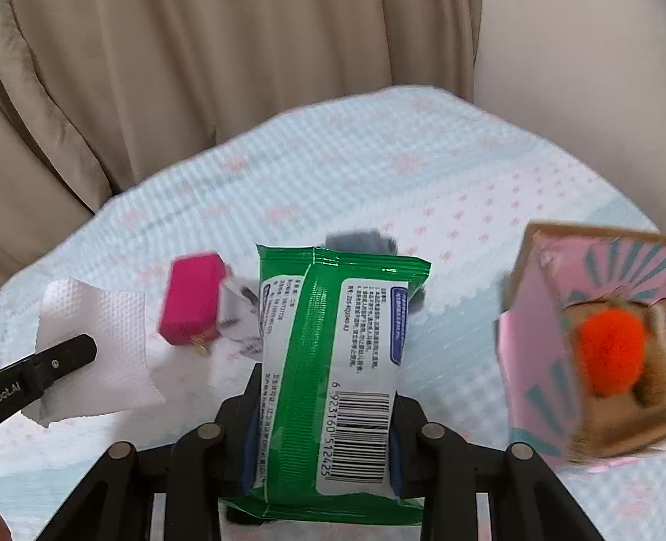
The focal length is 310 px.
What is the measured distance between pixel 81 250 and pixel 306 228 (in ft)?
1.311

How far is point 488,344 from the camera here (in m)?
0.213

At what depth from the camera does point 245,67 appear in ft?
1.946

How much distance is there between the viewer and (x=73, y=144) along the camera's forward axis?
18.54 inches

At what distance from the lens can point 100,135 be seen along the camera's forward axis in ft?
1.750

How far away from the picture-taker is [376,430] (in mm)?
81

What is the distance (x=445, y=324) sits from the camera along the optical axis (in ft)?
0.754

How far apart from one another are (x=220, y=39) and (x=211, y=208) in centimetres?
47.5

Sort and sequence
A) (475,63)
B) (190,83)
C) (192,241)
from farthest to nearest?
(475,63) > (190,83) > (192,241)

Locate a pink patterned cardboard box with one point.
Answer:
(616, 343)

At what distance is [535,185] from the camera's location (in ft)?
1.081

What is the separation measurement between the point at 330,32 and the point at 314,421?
81.1cm

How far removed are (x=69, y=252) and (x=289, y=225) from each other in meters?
0.421

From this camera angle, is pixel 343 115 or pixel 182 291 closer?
pixel 182 291

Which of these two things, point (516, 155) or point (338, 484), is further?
point (516, 155)

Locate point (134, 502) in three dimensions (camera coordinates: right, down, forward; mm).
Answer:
(-46, 54, 45)

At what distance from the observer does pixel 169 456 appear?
6.2 centimetres

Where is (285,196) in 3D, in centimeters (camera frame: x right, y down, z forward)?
(-5.9, -9.2, 37.1)

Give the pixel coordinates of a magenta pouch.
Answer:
(190, 303)
